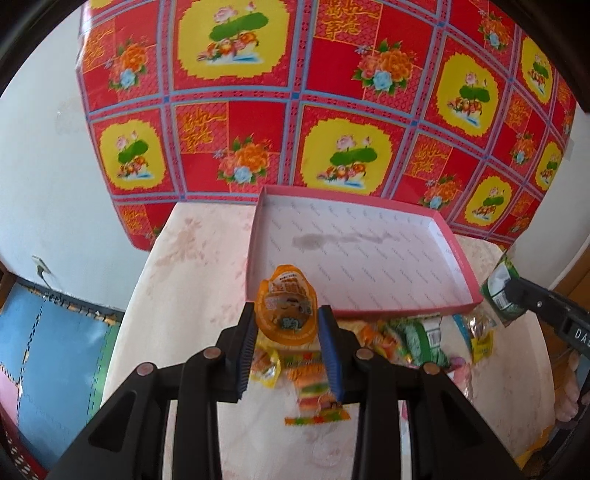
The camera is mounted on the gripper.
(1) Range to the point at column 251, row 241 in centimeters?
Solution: Roughly 22.1 cm.
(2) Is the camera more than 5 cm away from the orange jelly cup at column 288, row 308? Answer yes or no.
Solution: yes
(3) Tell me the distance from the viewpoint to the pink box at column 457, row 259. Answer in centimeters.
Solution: Close to 25.2 cm.
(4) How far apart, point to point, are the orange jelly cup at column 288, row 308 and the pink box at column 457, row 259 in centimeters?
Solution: My estimate is 28.0 cm.
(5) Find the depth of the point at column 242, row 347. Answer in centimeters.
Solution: 8.5 cm, roughly.
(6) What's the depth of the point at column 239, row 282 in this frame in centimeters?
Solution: Close to 22.3 cm.
